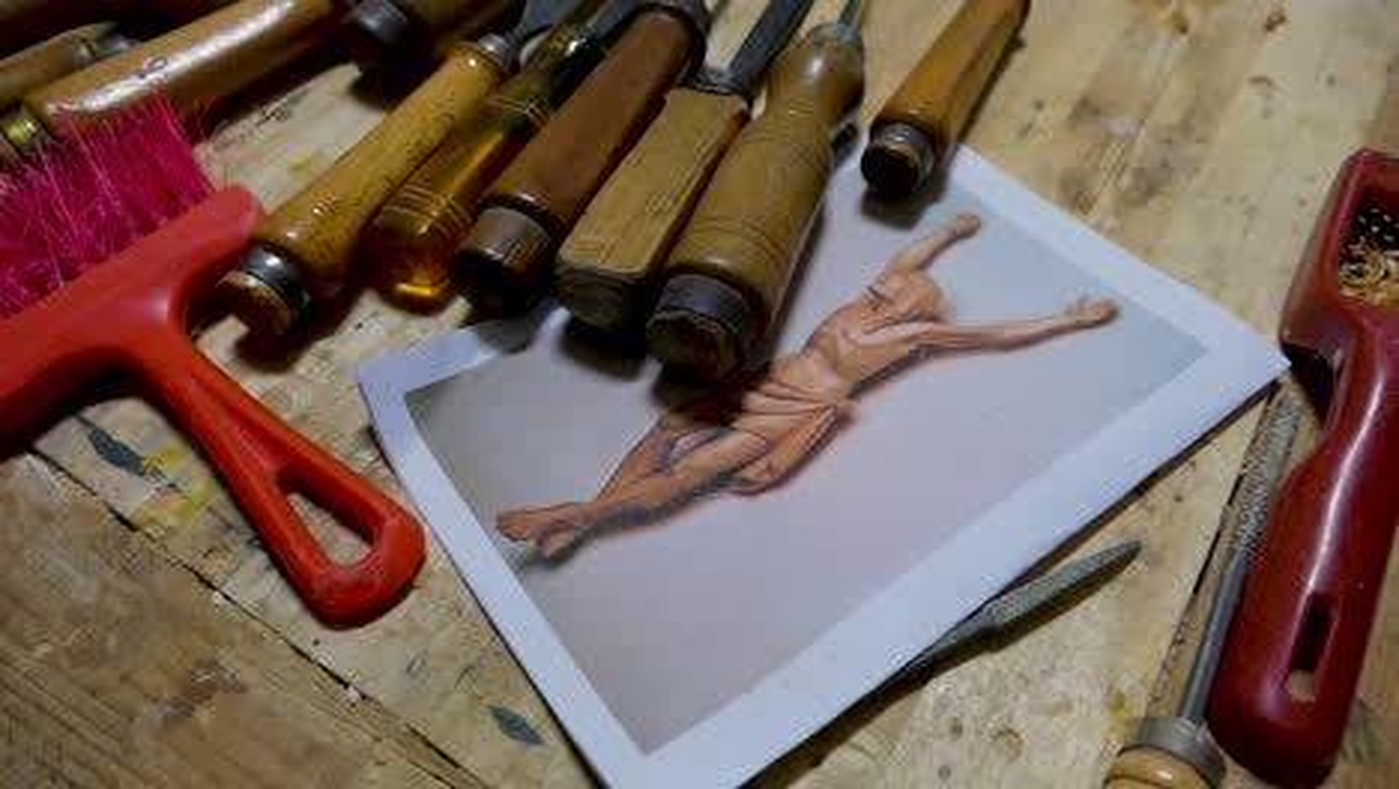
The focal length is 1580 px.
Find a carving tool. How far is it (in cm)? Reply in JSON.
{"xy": [1026, 602], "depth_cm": 43.4}
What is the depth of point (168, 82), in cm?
51.8
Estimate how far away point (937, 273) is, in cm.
50.6
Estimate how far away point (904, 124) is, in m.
0.505
